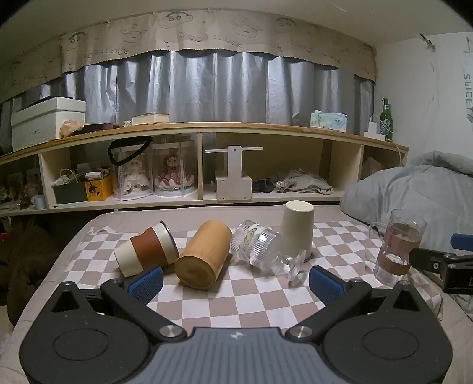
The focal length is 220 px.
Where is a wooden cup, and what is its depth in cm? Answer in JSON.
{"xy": [199, 265], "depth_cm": 31.5}
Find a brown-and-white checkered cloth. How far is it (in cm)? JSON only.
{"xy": [247, 296], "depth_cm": 32.4}
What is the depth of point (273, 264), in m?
0.38
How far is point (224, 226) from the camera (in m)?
0.40
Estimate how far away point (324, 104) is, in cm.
102.4
